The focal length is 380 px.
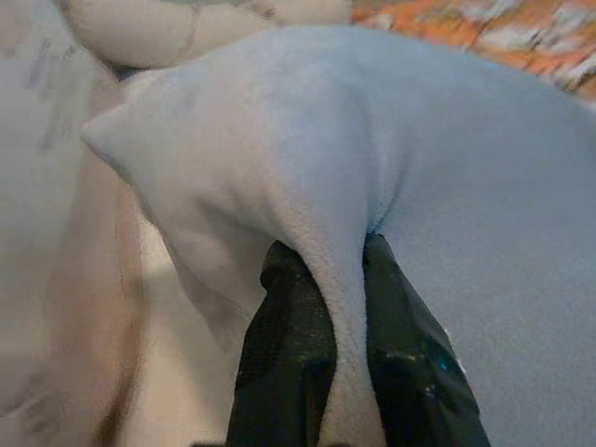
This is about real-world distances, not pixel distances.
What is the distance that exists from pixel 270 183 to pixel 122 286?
363 millimetres

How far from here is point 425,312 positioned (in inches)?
2.56

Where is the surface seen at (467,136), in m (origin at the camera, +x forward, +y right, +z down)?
(0.128, 0.056, -0.031)

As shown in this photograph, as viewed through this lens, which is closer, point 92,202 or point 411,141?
point 411,141

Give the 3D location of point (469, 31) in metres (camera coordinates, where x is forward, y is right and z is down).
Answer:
(0.941, 0.420, -0.487)

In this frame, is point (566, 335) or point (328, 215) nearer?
point (328, 215)

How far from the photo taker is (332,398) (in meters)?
0.060

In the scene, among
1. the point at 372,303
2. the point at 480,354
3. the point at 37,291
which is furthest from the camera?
the point at 37,291

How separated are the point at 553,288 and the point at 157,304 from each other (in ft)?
1.176

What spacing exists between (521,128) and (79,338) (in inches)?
12.68

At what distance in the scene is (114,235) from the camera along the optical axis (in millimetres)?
443

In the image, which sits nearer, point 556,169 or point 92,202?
point 556,169

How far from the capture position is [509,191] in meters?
0.122

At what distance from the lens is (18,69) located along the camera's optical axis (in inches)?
16.58

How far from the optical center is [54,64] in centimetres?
54.6

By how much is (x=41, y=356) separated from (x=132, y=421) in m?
0.091

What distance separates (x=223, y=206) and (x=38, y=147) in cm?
37.4

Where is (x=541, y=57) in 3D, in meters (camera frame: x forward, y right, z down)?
(0.773, 0.491, -0.348)

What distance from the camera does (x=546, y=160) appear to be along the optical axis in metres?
0.134

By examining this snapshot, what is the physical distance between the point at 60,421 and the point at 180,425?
89 mm

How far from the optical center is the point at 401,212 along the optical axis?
10.8 centimetres

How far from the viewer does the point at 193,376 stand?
323 mm

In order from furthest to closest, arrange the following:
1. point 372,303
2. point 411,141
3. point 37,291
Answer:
point 37,291, point 411,141, point 372,303
